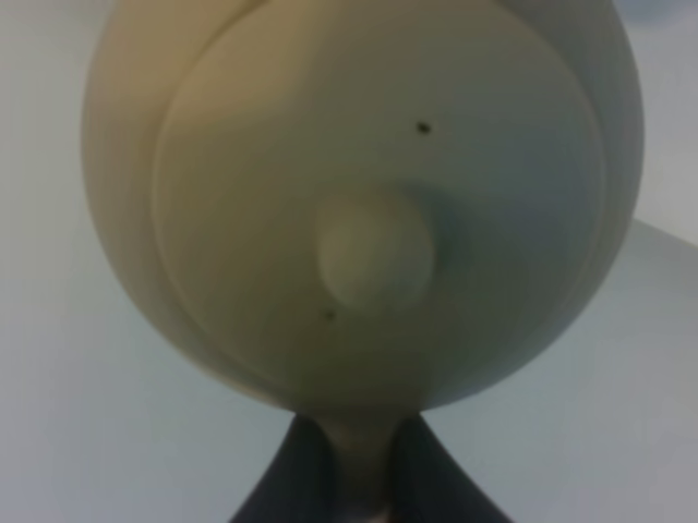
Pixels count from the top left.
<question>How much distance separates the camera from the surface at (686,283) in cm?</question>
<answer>Roughly 33.9 cm.</answer>
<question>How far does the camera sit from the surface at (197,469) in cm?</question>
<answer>Roughly 33.6 cm.</answer>
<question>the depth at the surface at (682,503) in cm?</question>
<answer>Roughly 34.9 cm.</answer>
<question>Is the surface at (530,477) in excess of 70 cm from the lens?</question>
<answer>No.</answer>
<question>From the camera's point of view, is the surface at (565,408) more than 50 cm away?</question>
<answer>No.</answer>
